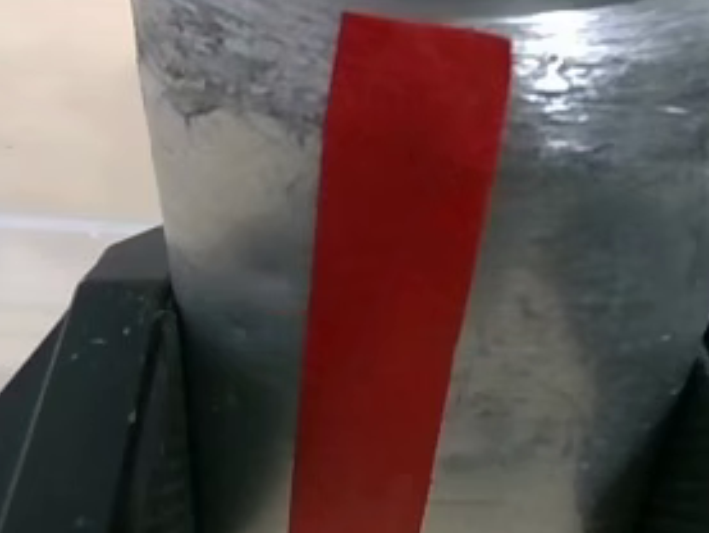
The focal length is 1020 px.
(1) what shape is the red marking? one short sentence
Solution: It's a long, narrow strip, roughly rectangular.
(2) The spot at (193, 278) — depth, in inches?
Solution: It's roughly 2.8 inches from the lens.
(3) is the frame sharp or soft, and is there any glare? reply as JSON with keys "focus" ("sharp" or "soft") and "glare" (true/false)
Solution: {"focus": "soft", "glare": true}
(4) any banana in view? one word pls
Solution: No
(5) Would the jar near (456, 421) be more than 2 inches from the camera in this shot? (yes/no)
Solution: Yes
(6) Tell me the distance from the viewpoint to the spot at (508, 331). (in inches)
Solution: I'd estimate 2.5 inches.
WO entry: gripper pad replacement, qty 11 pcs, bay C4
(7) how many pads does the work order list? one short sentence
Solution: The work order lists 11 pcs.
